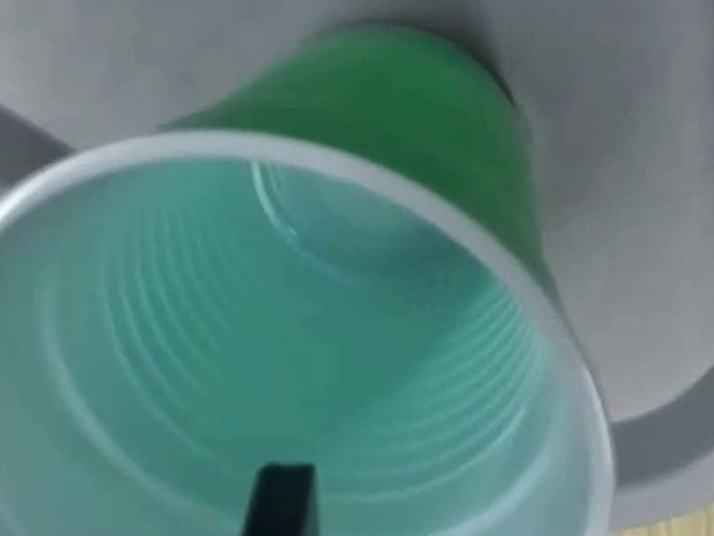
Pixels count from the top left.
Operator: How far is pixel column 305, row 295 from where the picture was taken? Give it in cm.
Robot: 25.7 centimetres
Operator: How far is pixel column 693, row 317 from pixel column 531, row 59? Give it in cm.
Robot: 6.8 centimetres
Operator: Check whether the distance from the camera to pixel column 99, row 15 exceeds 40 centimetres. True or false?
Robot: false
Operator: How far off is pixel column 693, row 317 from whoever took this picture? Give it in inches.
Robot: 10.6 inches
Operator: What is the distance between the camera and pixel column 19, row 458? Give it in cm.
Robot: 17.2 centimetres
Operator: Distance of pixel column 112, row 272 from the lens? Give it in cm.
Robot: 19.5 centimetres
